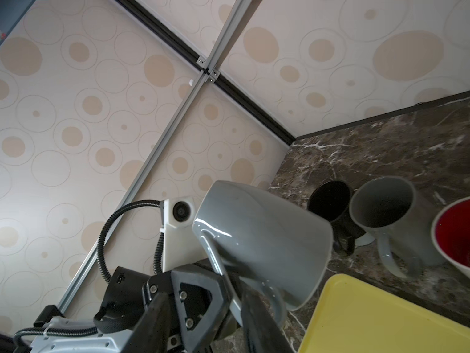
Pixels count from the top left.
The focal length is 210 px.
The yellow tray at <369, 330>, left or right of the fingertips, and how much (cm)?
My estimate is 25.3 centimeters right.
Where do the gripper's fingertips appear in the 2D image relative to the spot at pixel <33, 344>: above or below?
In the 2D image, the gripper's fingertips are above the spot at pixel <33, 344>.
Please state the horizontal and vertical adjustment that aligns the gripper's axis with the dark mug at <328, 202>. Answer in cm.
The gripper should go 25.5 centimeters right and 13.6 centimeters down.
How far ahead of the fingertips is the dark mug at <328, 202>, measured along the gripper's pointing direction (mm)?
Roughly 296 millimeters ahead of the tips.
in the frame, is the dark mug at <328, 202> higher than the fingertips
Yes.
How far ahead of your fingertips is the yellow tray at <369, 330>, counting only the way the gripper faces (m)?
Close to 0.122 meters.
